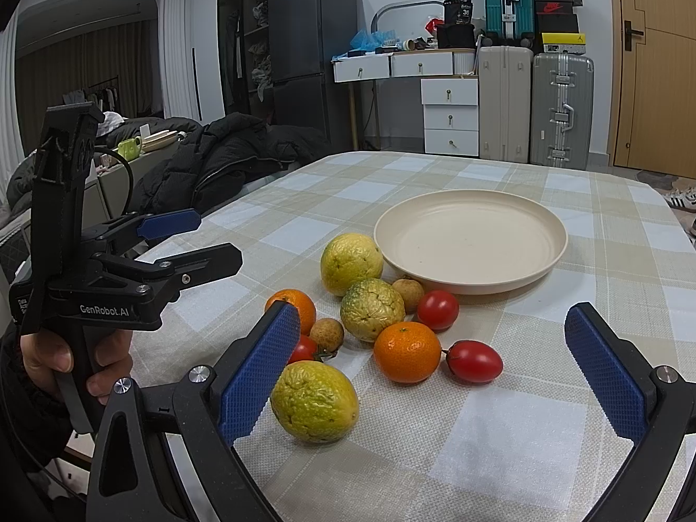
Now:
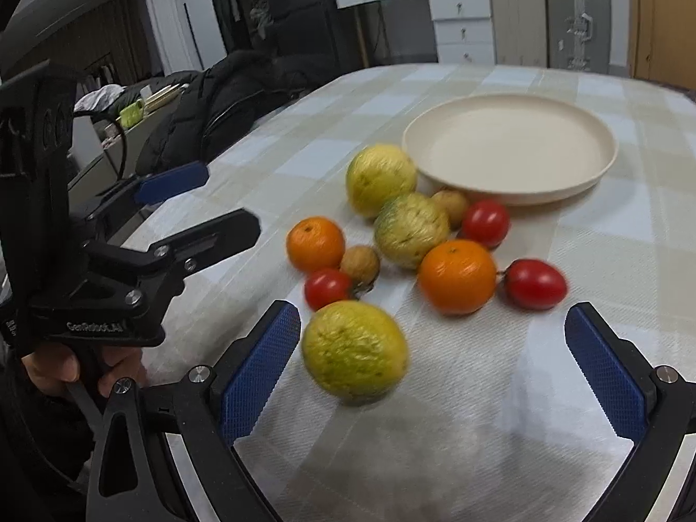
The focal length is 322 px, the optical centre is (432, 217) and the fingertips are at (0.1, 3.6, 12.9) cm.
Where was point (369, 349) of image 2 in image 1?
[325, 399]
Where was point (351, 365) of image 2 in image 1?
[310, 409]
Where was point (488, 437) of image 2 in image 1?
[423, 484]
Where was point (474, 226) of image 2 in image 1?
[426, 311]
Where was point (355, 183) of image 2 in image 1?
[328, 264]
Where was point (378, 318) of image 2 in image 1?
[335, 376]
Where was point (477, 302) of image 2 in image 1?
[422, 374]
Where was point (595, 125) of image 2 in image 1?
[552, 222]
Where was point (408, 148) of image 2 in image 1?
[378, 238]
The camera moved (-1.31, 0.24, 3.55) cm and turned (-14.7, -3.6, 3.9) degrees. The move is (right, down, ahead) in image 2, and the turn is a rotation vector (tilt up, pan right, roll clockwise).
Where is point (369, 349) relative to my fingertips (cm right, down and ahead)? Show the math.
In image 1: (325, 399)
Lens distortion: too large to triangulate
Depth by eye: about 12.1 cm
Right of the camera: about -2.6 cm
Down from the camera: about 5.4 cm
From the fingertips = (right, down, depth) - fingertips = (-2.6, 5.4, 12.1) - (0.1, 3.6, 12.9) = (-2.7, 1.8, -0.8) cm
Is that point where the fingertips would close? maybe
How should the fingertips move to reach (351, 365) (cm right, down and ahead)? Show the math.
In image 1: (310, 409)
Lens distortion: too large to triangulate
Depth by eye: about 11.7 cm
Right of the camera: about -3.3 cm
Down from the camera: about 5.9 cm
From the fingertips = (right, down, depth) - fingertips = (-3.3, 5.9, 11.7) - (0.1, 3.6, 12.9) = (-3.4, 2.3, -1.2) cm
Is that point where the fingertips would close? no
